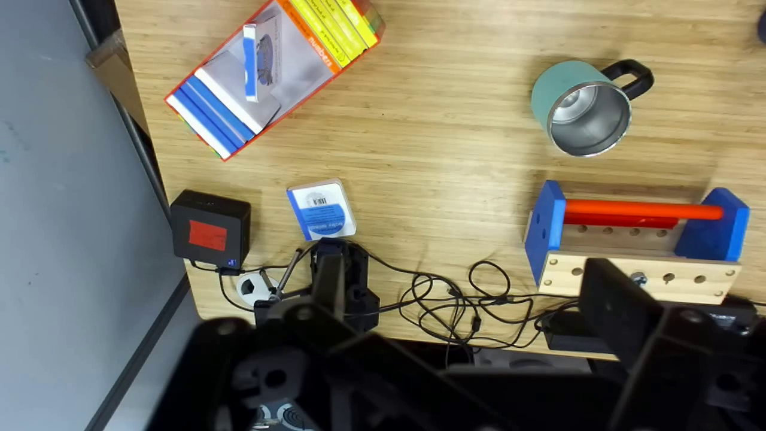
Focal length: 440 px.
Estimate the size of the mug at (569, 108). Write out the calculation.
Actual size ≈ 11.5 cm
Edges: (532, 109), (631, 107)
Size in the image = √((631 - 532)² + (109 - 107)²) = 99 px
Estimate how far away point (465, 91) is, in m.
0.61
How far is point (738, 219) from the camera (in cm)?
58.4
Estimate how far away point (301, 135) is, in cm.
67.8
